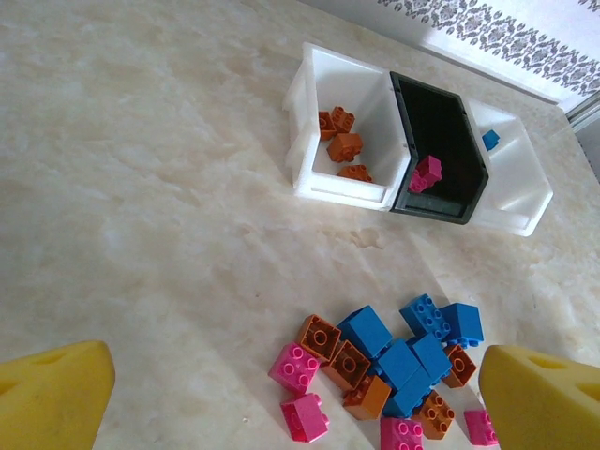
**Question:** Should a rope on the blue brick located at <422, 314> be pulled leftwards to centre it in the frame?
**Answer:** yes

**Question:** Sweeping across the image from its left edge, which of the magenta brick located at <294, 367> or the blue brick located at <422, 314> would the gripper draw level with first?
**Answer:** the magenta brick

